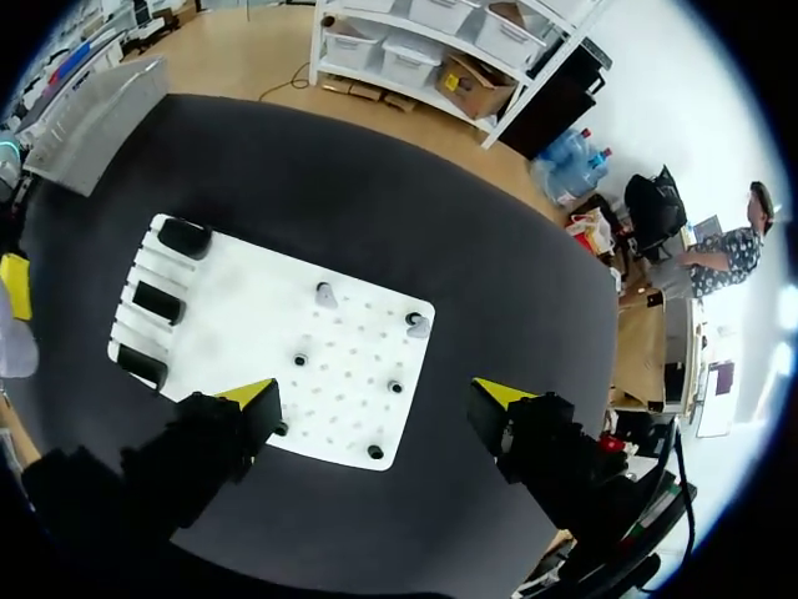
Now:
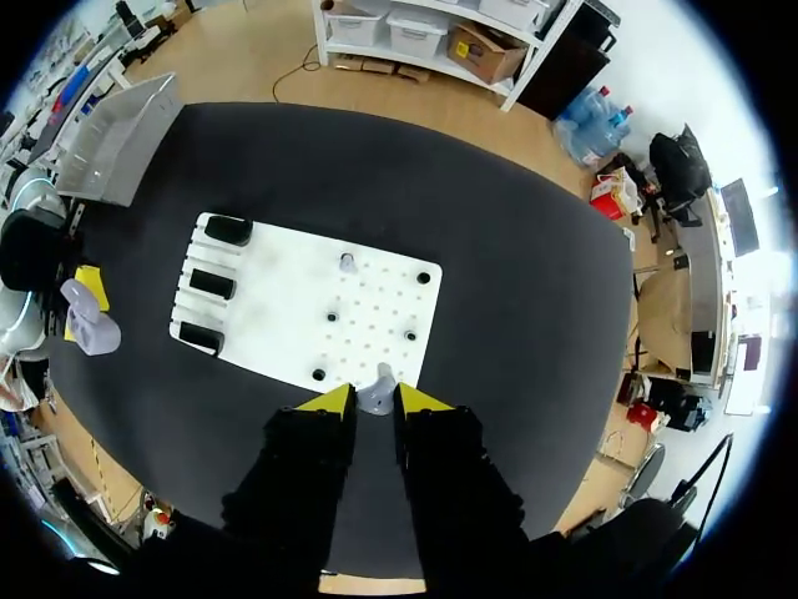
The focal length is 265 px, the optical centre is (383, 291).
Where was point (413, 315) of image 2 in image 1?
[398, 362]
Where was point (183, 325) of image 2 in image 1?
[122, 347]
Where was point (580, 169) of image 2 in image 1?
[554, 209]
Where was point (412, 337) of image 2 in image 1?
[397, 389]
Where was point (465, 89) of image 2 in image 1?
[448, 122]
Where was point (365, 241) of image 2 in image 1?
[346, 269]
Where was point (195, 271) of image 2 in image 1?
[140, 283]
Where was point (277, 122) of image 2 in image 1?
[259, 122]
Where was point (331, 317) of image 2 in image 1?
[298, 360]
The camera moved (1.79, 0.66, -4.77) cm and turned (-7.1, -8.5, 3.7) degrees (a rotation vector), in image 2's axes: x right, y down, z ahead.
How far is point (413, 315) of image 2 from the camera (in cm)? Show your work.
Match in image 1: (398, 362)
Lens distortion: small
Without the rotation = (398, 362) rotated by (7.1, 8.5, -3.7) degrees = (441, 326)
Shift in x = 441 − 413 = 28 px
Pixels from centre = 441 − 383 = 58 px
Depth = (focal length × move right − pixels from centre × move ahead) / shift = (265 × 1.79 − 58 × (-4.77)) / 28 = (474.35 − (-276.66)) / 28 = 751.01 / 28 = 26.8 cm
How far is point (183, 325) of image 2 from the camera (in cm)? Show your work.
Match in image 1: (122, 347)
Lens distortion: too large to triangulate
Depth by eye ≈ 22.3 cm
